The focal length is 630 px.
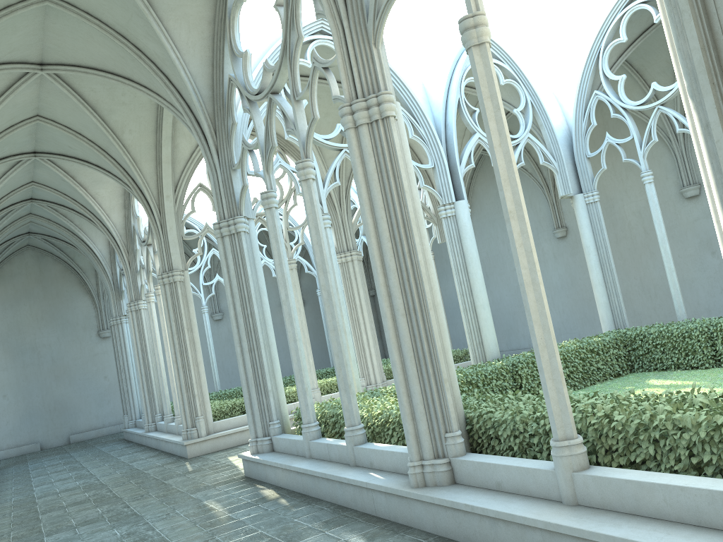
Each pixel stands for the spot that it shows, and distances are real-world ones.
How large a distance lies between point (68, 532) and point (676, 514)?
7.72 meters

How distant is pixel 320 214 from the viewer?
25.3 feet

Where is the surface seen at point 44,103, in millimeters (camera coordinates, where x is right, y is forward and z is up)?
(-6538, 12898, 3454)

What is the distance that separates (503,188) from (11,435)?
23865mm

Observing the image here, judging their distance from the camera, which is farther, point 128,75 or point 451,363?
point 128,75

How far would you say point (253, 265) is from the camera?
33.1 feet

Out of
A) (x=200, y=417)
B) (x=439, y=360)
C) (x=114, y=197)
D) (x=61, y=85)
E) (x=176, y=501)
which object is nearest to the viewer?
(x=439, y=360)

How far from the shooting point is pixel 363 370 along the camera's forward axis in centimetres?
1603

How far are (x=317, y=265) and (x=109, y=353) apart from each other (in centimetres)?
2019

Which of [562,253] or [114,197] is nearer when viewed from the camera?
[114,197]

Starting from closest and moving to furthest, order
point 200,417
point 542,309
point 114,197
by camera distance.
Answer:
point 542,309 → point 200,417 → point 114,197

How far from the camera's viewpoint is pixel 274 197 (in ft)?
28.9

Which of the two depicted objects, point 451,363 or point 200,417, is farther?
point 200,417

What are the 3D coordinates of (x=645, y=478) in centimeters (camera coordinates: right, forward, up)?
(179, 395, -131)

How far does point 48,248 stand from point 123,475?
14.4 meters

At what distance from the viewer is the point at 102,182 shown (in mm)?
17039

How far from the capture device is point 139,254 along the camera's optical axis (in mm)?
18137

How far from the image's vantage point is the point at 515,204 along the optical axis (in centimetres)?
467

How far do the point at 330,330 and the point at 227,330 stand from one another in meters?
20.9

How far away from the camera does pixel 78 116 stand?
42.8 feet

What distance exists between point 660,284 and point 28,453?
22.2m

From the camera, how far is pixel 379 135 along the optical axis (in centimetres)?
605

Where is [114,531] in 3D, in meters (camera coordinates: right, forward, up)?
(-3.12, 7.91, -3.30)
